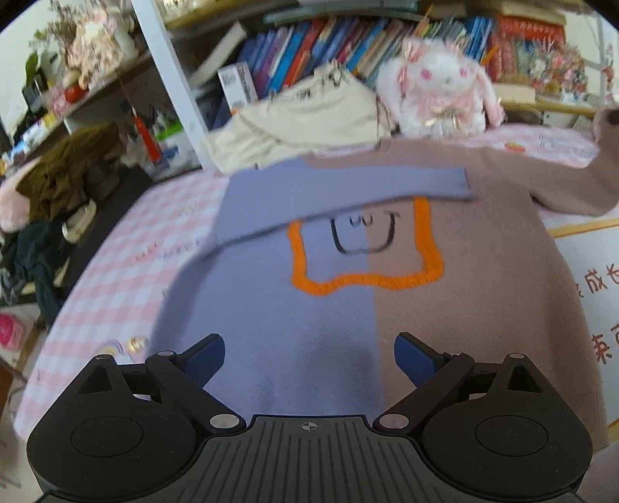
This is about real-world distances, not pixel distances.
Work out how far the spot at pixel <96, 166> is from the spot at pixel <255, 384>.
Approx. 58.6 cm.
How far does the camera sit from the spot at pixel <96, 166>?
Approx. 46.9 cm.
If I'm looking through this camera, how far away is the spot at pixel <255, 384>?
Approx. 19.3 cm.
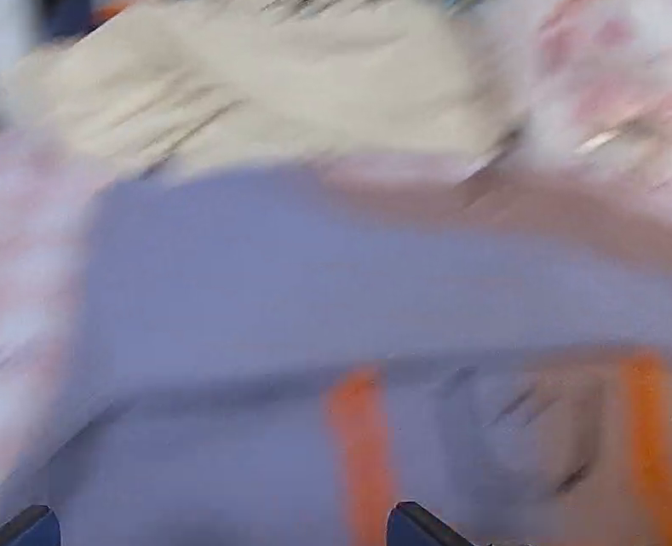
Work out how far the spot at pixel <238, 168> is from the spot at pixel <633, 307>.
Approx. 23.2 cm.
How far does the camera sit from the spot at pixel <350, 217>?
Approx. 34.4 cm.
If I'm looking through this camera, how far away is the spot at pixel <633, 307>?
Approx. 28.5 cm.
